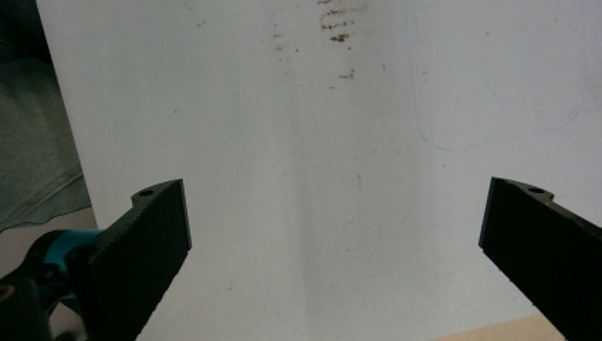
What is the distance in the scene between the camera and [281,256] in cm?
29.3

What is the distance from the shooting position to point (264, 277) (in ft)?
0.964

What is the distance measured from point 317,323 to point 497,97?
282 millimetres

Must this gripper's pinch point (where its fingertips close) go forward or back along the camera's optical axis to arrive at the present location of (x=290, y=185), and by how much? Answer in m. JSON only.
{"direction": "forward", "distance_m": 0.173}

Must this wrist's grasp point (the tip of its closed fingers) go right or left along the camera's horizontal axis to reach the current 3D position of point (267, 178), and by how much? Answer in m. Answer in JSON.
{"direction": "left", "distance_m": 0.039}

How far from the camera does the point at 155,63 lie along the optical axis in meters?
0.259

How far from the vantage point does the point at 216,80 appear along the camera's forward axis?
26.6 centimetres

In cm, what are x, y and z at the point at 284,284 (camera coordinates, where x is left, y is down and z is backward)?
(1.5, 11.1, -29.7)

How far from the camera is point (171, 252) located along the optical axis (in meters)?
0.089

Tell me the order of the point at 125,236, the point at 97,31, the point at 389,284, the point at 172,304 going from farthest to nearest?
the point at 389,284 → the point at 172,304 → the point at 97,31 → the point at 125,236

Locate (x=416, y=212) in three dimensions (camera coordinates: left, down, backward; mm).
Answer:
(-114, 42, -302)

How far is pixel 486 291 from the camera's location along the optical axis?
0.322 metres

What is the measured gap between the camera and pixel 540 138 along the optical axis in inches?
12.05

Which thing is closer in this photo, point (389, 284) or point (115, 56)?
point (115, 56)

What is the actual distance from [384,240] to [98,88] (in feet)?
0.951

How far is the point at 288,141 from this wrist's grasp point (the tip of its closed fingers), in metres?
0.171

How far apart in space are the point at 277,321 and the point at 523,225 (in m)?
0.270

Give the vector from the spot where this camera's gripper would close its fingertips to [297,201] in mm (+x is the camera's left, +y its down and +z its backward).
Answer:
(12, 22, -175)

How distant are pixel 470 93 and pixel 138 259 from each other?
31.2 cm

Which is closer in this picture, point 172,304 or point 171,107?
point 171,107

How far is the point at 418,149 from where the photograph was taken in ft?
0.963

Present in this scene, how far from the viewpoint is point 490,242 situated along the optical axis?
0.095 metres

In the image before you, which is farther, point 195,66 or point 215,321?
point 215,321

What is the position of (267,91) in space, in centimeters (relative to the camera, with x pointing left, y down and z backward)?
(2.9, -6.9, -27.2)

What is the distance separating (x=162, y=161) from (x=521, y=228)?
10.31 inches

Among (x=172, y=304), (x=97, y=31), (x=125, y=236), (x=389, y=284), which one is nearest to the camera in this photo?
(x=125, y=236)

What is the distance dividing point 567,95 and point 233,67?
32.5 centimetres
